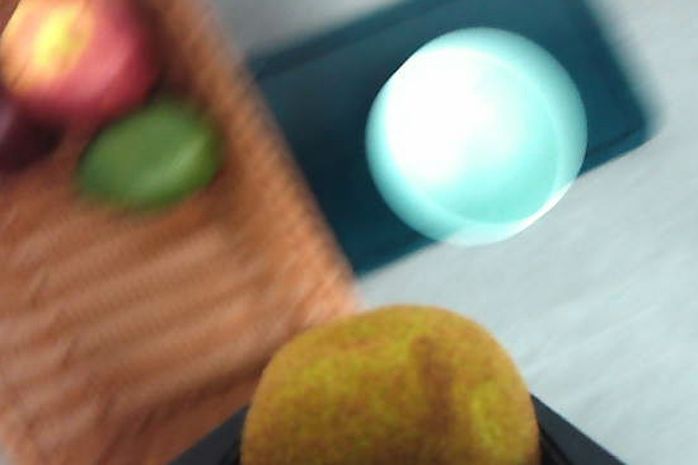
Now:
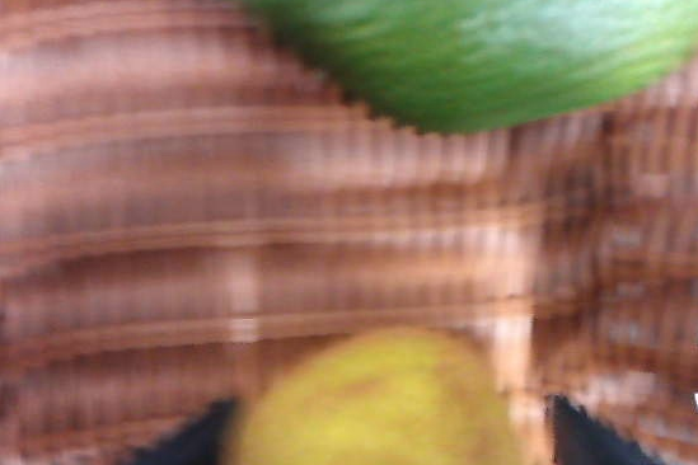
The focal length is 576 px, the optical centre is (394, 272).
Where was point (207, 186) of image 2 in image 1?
[101, 255]
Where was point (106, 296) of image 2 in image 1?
[81, 304]
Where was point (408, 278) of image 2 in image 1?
[183, 260]
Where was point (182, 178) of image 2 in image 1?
[92, 256]
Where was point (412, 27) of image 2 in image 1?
[124, 187]
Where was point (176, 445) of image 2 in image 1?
on the gripper
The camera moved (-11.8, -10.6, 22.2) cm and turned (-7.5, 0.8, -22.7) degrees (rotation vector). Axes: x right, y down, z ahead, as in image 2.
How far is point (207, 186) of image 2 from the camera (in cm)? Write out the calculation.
In image 1: (101, 255)
Lens distortion: small
Without the rotation = (101, 255) rotated by (7.5, -0.8, 22.7) degrees = (129, 62)
Shift in y = 62 - 186 = -124 px
Pixels from centre = 62 - 272 = -210 px
Depth = (focal length * move down - pixels from centre * move ahead) / shift = (576 * (-10.6) - (-210) * 22.2) / (-124) = (-6105.6 - (-4662)) / (-124) = -1443.6 / (-124) = 11.6 cm
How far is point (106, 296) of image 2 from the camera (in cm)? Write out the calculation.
In image 1: (81, 304)
Lens distortion: small
Without the rotation = (81, 304) rotated by (7.5, -0.8, 22.7) degrees = (93, 102)
Shift in y = 102 - 296 = -194 px
Pixels from centre = 102 - 272 = -170 px
Depth = (focal length * move down - pixels from centre * move ahead) / shift = (576 * (-10.6) - (-170) * 22.2) / (-194) = (-6105.6 - (-3774)) / (-194) = -2331.6 / (-194) = 12.0 cm
